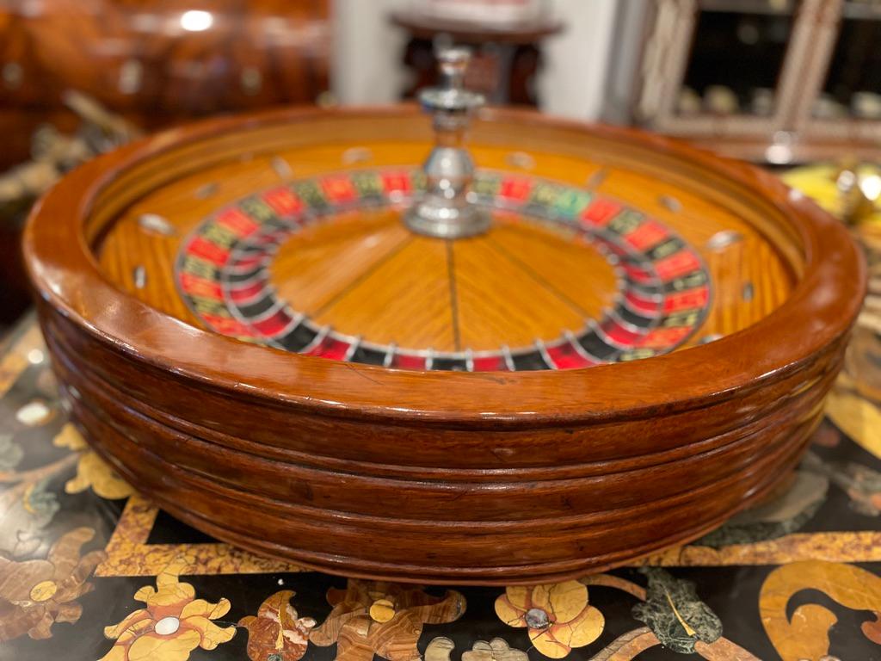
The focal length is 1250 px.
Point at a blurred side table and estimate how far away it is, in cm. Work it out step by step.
Pixel: (490, 53)
Edge pixels: (392, 22), (540, 63)
Size in the image = √((540 − 392)² + (63 − 22)²) = 154 px
True size ≈ 38.5 cm
Depth = focal length × true size ÷ size in the image = 1250 × 38.5 ÷ 154 = 312.5 cm
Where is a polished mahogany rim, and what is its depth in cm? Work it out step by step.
Pixel: (450, 391)
Edge pixels: (37, 286), (845, 329)
Size in the image = √((845 − 37)² + (329 − 286)²) = 809 px
True size ≈ 72.7 cm
Depth = focal length × true size ÷ size in the image = 1250 × 72.7 ÷ 809 = 112.3 cm
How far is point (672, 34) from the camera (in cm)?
307.3
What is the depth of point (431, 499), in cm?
109.0
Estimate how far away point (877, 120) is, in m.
3.31
